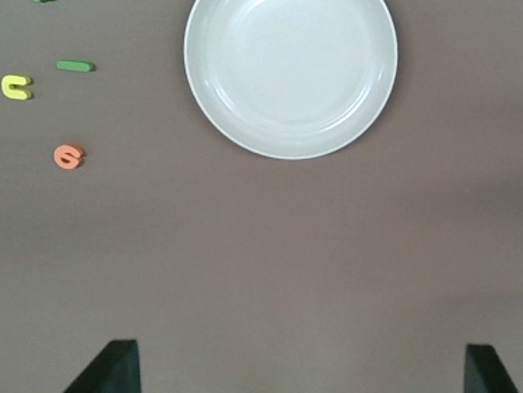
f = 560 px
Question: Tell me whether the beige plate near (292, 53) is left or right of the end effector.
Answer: left

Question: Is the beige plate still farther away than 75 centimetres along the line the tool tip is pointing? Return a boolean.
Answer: false

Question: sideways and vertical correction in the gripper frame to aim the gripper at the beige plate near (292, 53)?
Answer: left: 3.5 centimetres, up: 11.4 centimetres

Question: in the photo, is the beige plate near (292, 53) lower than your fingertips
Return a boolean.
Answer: false

